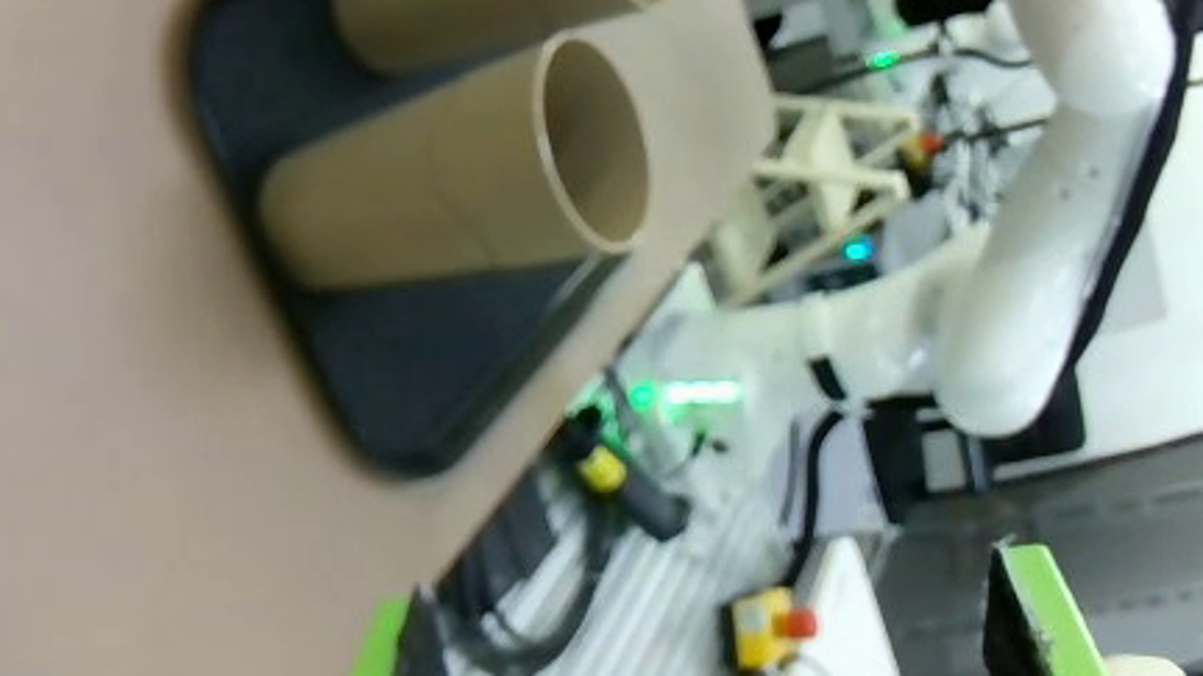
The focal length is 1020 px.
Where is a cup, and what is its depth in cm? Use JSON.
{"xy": [510, 168], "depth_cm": 35.5}
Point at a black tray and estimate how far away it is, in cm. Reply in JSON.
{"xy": [419, 363], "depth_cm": 50.9}
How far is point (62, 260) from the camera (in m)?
0.34
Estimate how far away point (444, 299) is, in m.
0.54
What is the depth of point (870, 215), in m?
2.15
